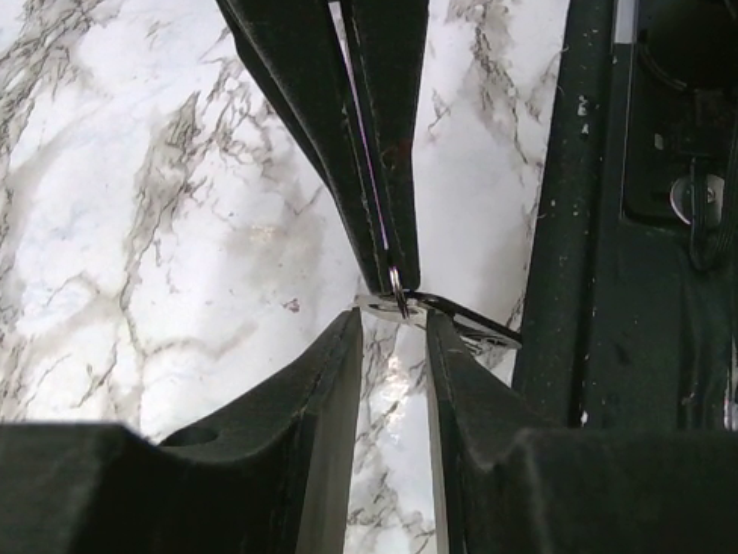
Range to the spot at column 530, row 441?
3.3 cm.

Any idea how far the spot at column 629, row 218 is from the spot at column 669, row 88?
7.3 cm.

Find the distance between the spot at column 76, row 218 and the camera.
33.6 cm.

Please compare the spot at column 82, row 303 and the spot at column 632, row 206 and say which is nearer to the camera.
The spot at column 632, row 206.

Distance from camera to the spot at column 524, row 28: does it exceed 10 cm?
Yes.

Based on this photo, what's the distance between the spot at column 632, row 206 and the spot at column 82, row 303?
27.8 cm.

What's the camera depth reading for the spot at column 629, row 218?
27.4 cm.

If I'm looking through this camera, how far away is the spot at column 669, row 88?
28.4 cm.

